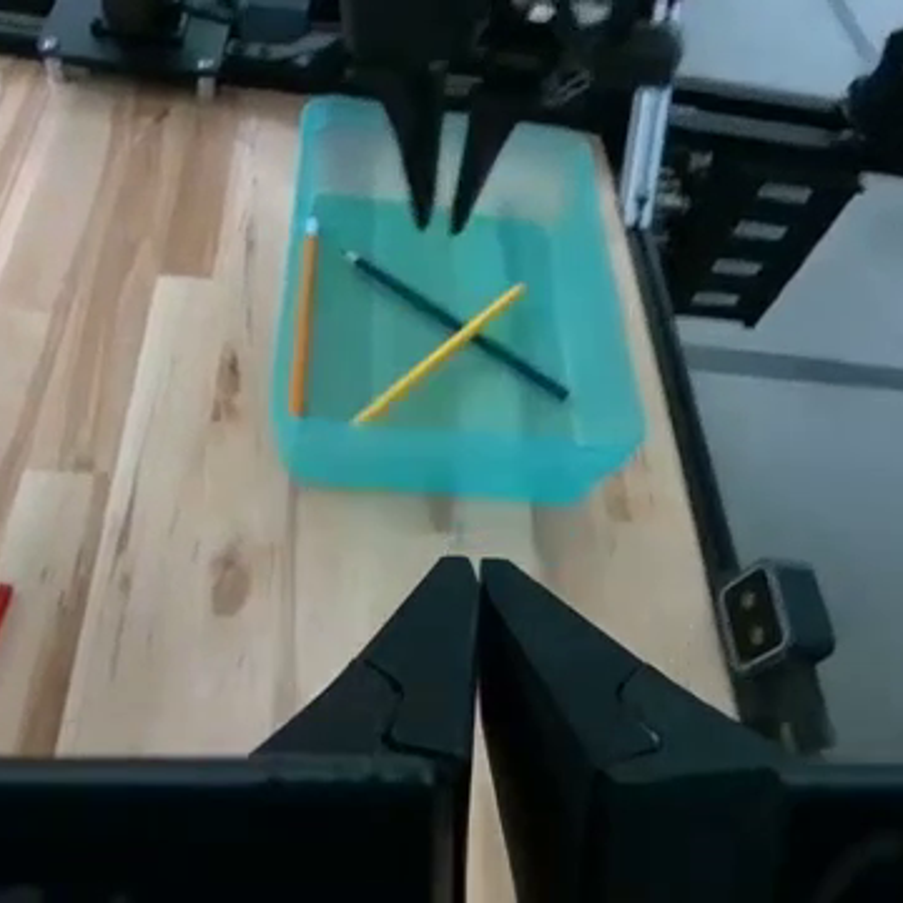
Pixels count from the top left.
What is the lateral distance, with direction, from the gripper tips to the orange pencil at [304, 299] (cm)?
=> Left: 7.9cm
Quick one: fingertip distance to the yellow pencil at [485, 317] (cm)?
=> 39.8cm
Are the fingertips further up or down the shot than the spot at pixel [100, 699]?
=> Up
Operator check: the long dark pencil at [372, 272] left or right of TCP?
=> Left
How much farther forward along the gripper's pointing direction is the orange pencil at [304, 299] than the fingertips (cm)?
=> 40.4cm
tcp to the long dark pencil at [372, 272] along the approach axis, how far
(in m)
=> 0.434m
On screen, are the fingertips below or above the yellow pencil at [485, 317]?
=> Below
